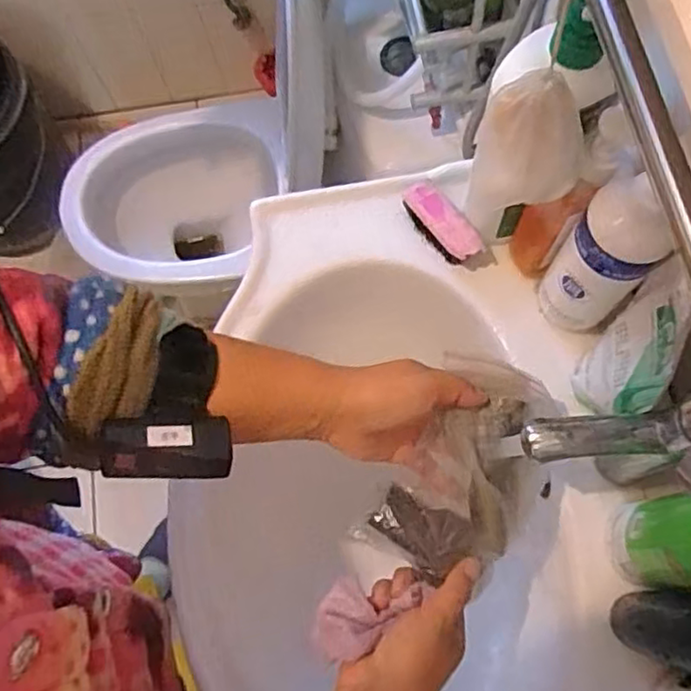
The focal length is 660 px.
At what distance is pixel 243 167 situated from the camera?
137.6 centimetres

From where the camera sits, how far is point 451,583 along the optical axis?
18.67 inches

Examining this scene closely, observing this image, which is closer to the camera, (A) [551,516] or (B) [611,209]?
(B) [611,209]

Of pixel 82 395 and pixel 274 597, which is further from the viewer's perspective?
pixel 274 597

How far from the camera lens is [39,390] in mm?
373

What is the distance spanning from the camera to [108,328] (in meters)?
0.384

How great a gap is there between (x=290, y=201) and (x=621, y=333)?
33.5cm

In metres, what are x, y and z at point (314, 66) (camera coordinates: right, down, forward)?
(-0.051, -0.473, 1.098)

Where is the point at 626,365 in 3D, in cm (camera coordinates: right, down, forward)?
(21.6, 1.5, 49.1)

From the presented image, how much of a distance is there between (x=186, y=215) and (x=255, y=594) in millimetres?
1078

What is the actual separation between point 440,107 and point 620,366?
1.688 feet

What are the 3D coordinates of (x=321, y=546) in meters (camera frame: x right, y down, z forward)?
(-0.019, 0.166, 0.551)

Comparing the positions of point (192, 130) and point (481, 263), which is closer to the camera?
point (481, 263)

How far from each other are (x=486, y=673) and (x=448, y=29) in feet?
2.168

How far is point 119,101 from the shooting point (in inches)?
70.23

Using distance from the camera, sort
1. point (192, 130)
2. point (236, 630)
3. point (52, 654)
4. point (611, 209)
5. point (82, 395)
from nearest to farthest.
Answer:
point (52, 654), point (82, 395), point (611, 209), point (236, 630), point (192, 130)

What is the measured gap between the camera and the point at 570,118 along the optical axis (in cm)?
40.8

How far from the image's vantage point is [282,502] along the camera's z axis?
558mm

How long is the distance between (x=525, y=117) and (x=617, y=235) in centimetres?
10.5

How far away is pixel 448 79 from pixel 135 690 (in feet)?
2.368

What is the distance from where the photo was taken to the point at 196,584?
55.5 cm

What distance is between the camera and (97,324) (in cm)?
38.3

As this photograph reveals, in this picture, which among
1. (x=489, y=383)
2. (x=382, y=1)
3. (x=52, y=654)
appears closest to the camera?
(x=52, y=654)
